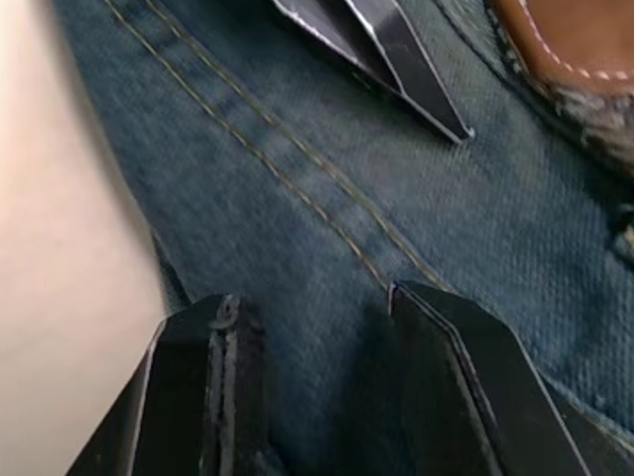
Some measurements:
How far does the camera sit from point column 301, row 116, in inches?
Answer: 4.8
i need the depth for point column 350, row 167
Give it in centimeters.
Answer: 12.0
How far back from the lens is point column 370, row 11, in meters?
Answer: 0.121
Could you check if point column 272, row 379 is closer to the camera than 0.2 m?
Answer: Yes
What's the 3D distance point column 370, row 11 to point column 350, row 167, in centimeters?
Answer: 2.7
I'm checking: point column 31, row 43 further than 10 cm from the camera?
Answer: Yes
